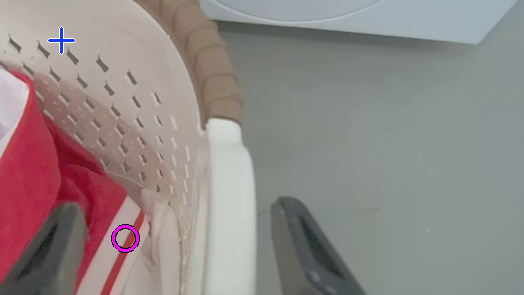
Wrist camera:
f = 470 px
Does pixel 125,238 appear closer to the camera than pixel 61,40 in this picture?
no
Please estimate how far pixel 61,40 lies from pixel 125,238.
0.09 metres
